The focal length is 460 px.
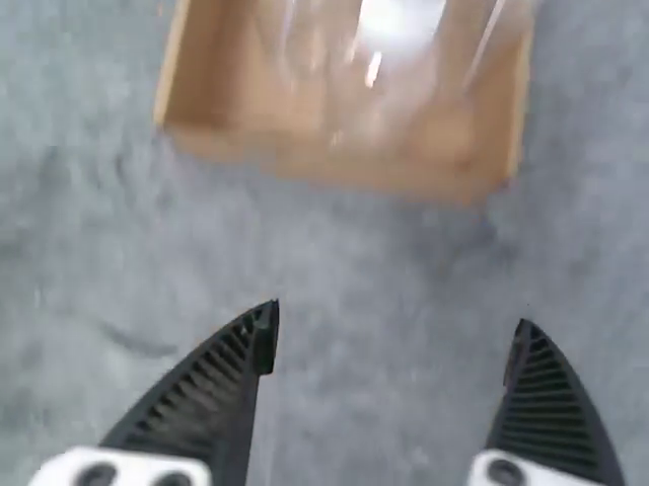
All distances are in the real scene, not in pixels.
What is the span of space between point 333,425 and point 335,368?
27 mm

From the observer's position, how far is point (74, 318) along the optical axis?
22.2cm

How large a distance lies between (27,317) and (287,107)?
6.54 inches

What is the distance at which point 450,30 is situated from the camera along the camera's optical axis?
9.29 inches

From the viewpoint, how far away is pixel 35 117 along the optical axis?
0.236 metres

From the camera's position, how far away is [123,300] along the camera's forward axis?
22.4 cm

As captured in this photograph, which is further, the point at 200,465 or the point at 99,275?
the point at 99,275

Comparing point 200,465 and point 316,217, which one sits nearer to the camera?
point 200,465

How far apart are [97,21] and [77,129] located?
62mm

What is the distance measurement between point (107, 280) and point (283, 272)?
8.6cm

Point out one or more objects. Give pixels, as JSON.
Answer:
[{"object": "box", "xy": [335, 156]}]

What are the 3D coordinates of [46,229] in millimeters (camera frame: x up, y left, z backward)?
(7, 142, -228)

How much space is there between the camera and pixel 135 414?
86 mm

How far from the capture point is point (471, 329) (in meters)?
0.226

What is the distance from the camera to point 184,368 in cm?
10.0

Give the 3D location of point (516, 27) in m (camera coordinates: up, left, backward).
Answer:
(0.092, -0.078, -0.196)

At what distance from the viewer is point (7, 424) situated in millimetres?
213
